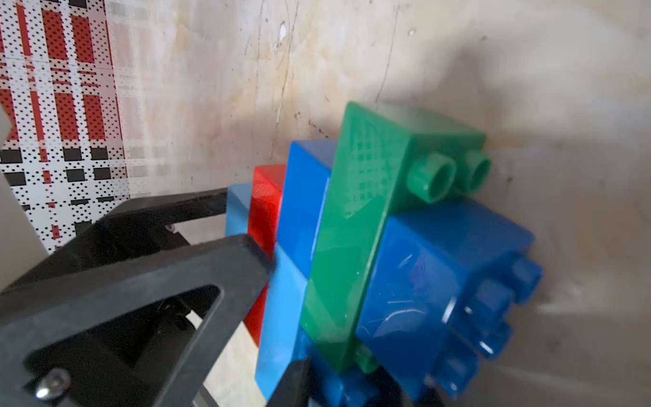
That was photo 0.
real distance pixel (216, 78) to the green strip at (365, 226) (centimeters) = 18
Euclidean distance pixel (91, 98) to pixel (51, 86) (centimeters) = 5
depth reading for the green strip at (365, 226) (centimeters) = 7
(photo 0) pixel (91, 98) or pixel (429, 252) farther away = pixel (91, 98)
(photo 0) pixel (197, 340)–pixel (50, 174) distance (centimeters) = 58
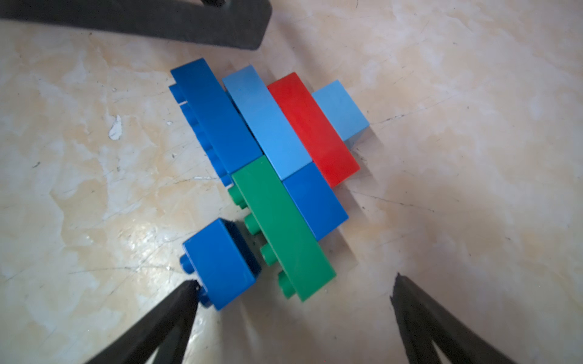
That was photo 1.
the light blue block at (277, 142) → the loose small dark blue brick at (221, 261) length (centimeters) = 6
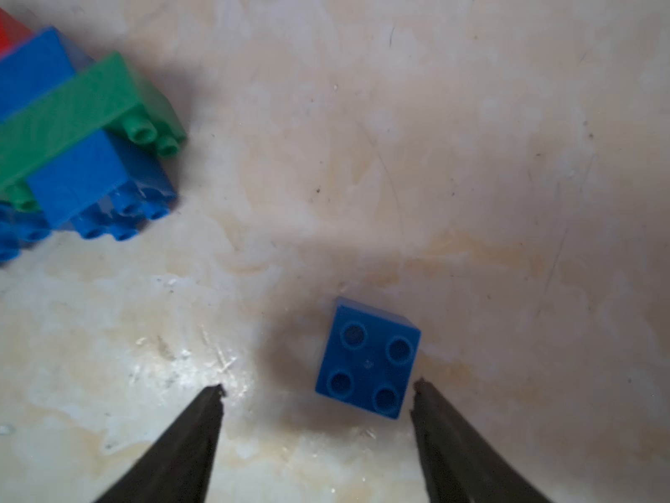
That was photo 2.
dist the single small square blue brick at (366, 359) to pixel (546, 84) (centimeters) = 13
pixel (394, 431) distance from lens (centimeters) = 12
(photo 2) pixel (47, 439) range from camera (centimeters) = 12
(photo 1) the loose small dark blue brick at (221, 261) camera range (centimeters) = 9
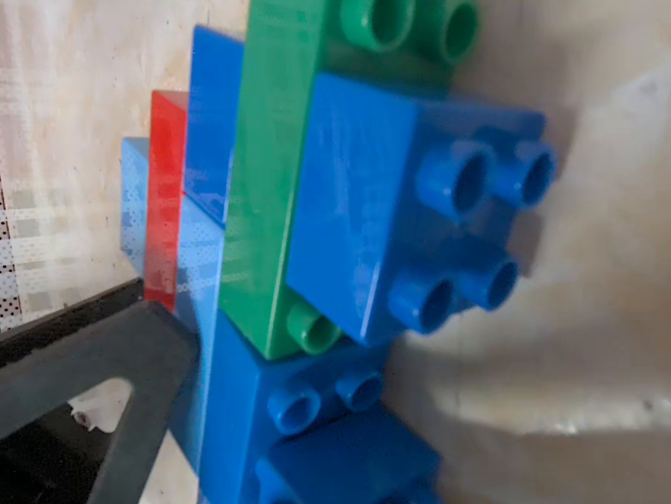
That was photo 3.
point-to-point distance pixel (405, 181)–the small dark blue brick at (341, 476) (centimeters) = 5
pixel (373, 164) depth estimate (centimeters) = 7
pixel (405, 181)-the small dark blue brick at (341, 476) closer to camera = pixel (405, 181)
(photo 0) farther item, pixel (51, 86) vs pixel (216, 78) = pixel (51, 86)
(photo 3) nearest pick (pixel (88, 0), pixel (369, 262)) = pixel (369, 262)
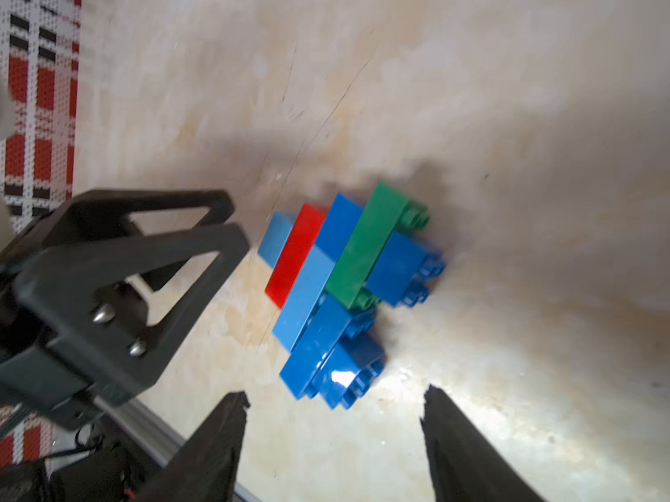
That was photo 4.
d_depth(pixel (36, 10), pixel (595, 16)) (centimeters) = 37
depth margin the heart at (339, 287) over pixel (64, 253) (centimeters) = 6
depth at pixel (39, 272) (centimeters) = 11
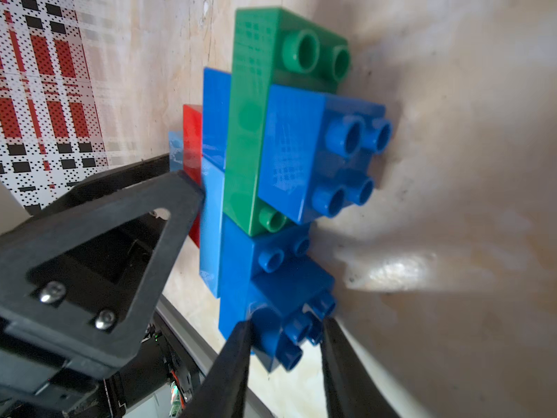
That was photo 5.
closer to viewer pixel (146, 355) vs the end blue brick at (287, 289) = end blue brick at (287, 289)
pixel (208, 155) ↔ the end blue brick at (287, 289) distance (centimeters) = 6
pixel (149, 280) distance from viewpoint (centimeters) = 11
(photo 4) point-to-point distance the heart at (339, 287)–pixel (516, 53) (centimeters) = 14
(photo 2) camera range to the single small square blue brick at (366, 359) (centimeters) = 10
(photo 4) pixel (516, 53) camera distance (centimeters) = 15
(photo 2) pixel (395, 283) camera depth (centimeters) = 13
